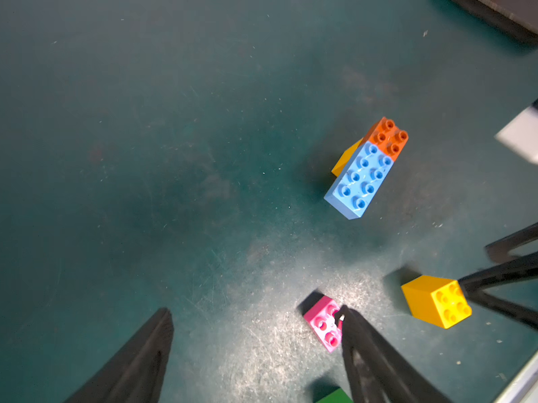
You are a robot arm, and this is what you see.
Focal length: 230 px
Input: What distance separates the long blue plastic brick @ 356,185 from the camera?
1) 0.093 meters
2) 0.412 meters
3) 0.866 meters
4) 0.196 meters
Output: 4
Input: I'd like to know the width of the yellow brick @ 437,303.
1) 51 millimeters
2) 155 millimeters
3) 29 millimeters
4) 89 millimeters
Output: 1
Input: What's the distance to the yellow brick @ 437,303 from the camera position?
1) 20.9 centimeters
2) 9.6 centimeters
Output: 1
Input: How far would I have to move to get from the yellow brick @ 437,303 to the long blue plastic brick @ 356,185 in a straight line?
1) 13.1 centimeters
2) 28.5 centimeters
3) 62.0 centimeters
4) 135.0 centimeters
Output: 1
